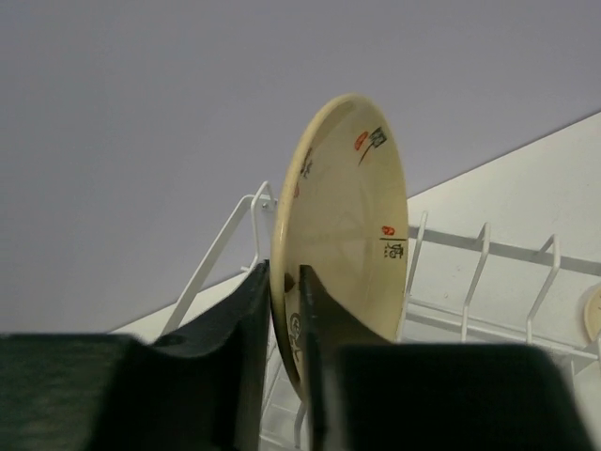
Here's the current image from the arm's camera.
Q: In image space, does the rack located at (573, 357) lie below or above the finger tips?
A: Below.
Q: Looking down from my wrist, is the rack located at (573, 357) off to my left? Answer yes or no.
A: No.
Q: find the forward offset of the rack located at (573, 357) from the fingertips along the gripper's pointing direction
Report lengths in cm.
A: 3.5 cm.
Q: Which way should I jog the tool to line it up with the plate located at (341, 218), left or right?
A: Right.
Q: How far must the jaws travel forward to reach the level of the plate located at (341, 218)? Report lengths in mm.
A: 47 mm.
